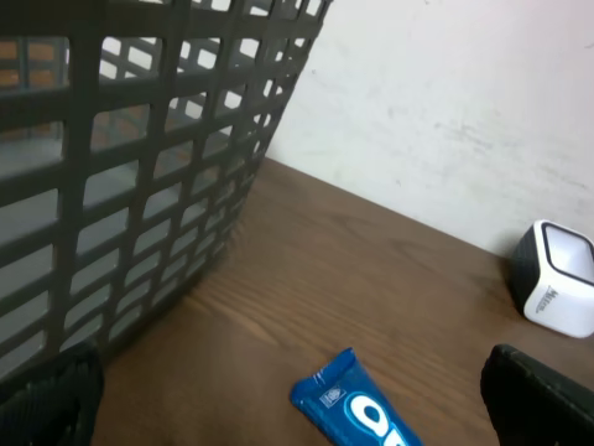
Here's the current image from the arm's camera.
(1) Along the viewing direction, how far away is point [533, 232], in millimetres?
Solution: Its depth is about 510 mm.
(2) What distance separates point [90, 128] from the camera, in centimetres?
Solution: Somewhere near 12.2 cm.
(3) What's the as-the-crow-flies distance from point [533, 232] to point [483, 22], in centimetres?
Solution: Around 26.7 cm.
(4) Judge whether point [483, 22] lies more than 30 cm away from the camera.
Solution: Yep.
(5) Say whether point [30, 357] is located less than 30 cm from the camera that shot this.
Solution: Yep.
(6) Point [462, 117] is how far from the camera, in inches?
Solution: Looks like 21.3 in.
